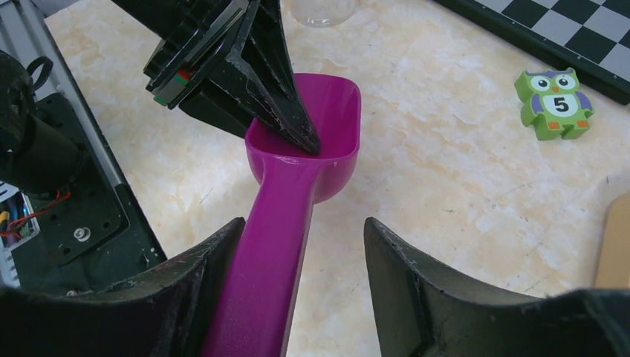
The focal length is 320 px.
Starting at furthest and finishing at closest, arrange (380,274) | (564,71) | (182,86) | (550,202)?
(564,71) → (550,202) → (182,86) → (380,274)

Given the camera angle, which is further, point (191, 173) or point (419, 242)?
point (191, 173)

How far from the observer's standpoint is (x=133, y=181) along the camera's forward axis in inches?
12.79

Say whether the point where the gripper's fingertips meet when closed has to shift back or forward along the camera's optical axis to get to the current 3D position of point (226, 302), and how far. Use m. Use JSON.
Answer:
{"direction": "back", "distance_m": 0.053}

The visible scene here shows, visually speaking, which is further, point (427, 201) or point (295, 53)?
point (295, 53)

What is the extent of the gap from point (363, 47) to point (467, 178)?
0.604 feet

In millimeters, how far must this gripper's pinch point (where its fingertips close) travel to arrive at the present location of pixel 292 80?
96

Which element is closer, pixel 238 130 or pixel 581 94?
pixel 238 130

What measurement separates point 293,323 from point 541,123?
28.7 cm

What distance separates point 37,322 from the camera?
0.127 ft

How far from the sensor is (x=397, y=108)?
13.00 inches

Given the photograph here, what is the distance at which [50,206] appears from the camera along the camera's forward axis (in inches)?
12.08

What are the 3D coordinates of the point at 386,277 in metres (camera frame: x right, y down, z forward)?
(0.024, 0.033, 0.110)

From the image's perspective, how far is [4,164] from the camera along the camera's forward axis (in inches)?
10.03

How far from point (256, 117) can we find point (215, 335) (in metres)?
0.12

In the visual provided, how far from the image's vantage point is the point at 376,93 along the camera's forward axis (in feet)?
1.11

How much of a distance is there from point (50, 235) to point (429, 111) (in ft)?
1.27

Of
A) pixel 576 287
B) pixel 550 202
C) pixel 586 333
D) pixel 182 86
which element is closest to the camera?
pixel 586 333

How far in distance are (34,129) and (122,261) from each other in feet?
0.45

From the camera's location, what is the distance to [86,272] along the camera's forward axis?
28.8 cm

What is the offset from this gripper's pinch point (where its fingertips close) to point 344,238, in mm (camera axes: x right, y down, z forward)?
(30, 30, 136)

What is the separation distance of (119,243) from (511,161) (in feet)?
1.23

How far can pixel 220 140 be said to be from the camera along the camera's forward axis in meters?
0.33

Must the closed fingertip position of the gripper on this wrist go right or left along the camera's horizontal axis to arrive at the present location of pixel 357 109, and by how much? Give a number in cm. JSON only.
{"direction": "right", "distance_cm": 3.0}

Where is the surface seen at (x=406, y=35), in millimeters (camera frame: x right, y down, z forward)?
(105, -166, 366)

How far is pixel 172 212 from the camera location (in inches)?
12.15

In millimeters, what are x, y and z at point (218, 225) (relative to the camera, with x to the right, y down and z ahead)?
(-91, 42, 299)
